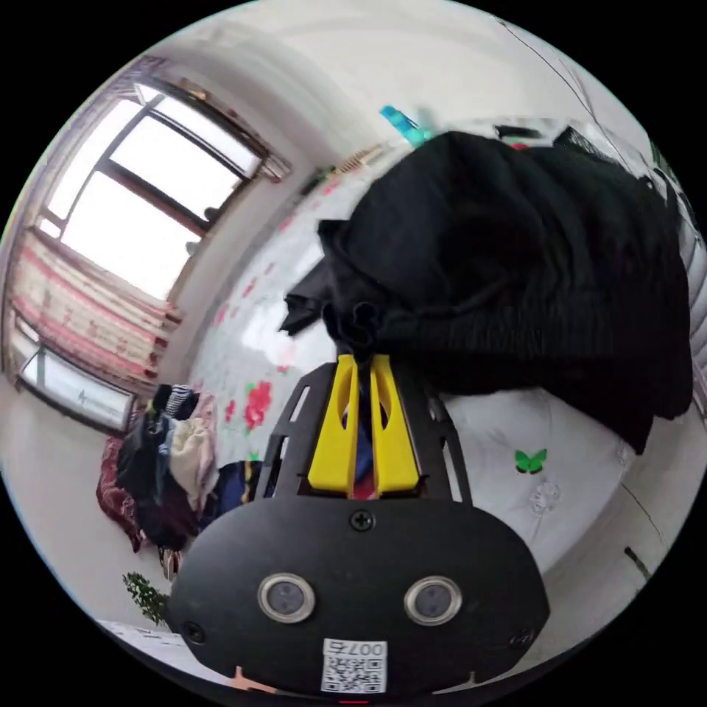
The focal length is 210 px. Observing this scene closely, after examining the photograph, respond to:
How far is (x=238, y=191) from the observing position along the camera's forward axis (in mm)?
1557

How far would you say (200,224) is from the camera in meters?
1.512

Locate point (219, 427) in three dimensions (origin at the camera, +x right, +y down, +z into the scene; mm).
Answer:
(-611, 305, 782)

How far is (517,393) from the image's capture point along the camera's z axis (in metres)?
0.260

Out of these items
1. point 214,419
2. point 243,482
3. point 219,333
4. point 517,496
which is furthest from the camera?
point 219,333

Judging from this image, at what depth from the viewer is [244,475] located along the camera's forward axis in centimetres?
54.1

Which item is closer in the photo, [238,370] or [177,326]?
[238,370]

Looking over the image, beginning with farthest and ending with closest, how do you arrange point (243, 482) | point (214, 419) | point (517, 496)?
point (214, 419) > point (243, 482) > point (517, 496)

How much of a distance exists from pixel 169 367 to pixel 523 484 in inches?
107.41

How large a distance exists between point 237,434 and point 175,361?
6.127ft

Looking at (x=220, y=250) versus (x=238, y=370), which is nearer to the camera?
(x=238, y=370)

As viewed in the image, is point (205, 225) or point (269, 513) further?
point (205, 225)

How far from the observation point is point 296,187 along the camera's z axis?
1687 millimetres

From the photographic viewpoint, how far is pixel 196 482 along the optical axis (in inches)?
27.48

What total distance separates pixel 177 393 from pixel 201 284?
4.147ft

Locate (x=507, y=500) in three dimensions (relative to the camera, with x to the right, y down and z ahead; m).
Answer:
(0.222, 0.206, 0.210)

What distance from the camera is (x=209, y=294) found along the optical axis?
5.662 ft

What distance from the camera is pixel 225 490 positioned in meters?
0.575

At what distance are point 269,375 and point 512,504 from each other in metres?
0.723

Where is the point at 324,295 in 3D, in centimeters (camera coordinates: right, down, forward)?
(-9.1, -18.3, 57.5)

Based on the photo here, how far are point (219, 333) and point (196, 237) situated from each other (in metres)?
1.295

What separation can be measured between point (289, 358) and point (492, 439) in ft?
1.895

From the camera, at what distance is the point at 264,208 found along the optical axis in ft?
5.341
